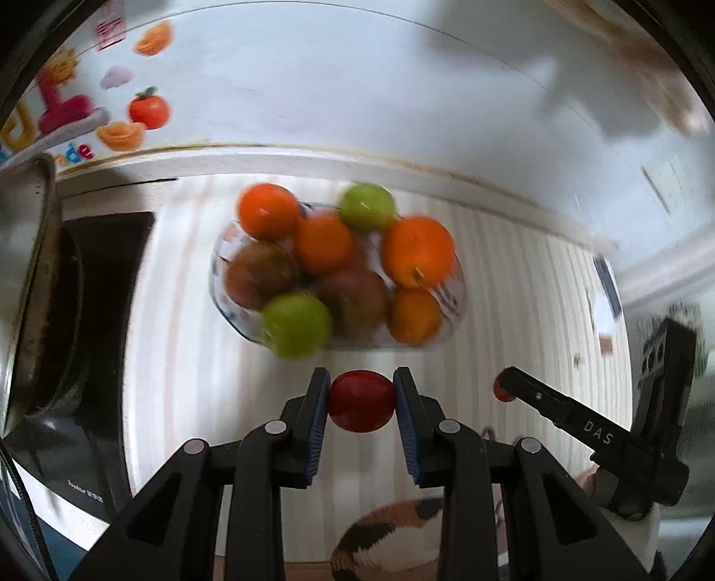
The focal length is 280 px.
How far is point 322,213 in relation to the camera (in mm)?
294

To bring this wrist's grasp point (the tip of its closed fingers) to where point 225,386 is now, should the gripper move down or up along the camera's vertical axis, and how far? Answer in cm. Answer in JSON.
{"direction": "down", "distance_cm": 5.0}

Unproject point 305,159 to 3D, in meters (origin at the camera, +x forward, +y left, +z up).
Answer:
(0.309, 0.068, 0.183)

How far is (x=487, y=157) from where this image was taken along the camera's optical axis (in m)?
0.313

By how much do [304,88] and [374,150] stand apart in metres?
0.128

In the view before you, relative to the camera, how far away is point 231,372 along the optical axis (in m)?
0.251

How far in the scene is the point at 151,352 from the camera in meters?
0.231

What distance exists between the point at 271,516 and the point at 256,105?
336 mm

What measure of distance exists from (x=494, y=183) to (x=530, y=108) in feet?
0.516

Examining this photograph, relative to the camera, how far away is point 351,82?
213 millimetres

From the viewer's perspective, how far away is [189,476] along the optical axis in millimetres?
52

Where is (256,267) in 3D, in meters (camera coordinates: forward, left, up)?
(0.225, 0.090, 0.031)

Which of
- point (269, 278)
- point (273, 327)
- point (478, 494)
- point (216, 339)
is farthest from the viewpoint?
point (216, 339)

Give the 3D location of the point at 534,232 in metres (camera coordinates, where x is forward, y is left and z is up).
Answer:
(0.444, -0.343, 0.138)

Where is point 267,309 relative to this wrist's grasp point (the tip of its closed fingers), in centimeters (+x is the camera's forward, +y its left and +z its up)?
(7.9, 7.3, 3.0)

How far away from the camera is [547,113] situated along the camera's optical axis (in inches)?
8.39

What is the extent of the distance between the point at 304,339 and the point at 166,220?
247mm

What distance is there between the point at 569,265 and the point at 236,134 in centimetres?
64.2

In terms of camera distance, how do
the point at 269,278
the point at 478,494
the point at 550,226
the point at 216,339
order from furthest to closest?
the point at 550,226
the point at 216,339
the point at 269,278
the point at 478,494

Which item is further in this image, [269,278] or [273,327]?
[269,278]

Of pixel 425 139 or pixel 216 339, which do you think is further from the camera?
pixel 425 139

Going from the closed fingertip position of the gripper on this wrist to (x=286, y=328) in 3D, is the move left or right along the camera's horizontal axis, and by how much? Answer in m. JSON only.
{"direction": "left", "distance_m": 0.057}

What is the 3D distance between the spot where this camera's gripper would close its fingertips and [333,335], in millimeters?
134

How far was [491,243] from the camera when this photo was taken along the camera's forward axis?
15.57 inches

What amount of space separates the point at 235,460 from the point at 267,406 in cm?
20.1

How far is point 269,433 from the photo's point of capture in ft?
0.245

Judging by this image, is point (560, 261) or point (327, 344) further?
point (560, 261)
